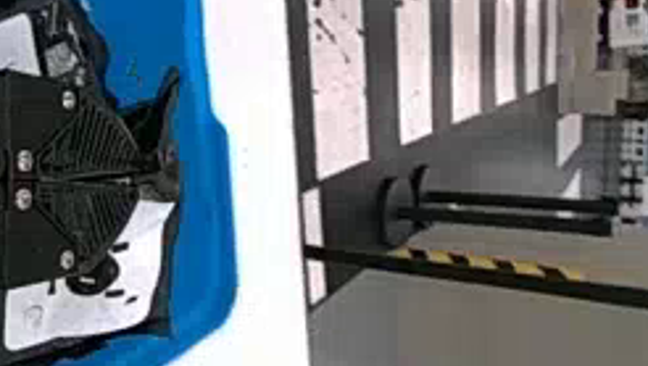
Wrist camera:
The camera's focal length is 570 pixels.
Does point 354,17 sit beyond the 1.6 m mark from the camera? Reply YES or NO.
YES.
In this image, which is closer: point 459,64 or point 404,319?
point 404,319
What's the extra depth of point 125,51 beyond point 30,206? [m] Leave out the unit.
0.16
Need depth of point 441,75 from the camera. [m] Leave out the unit.
3.01
Does the gap between the lens and point 454,154 exceed 2.4 m? Reply YES or NO.
YES.
Now find how far point 441,75 is from point 125,51. [m] Leave out the unit.
2.83
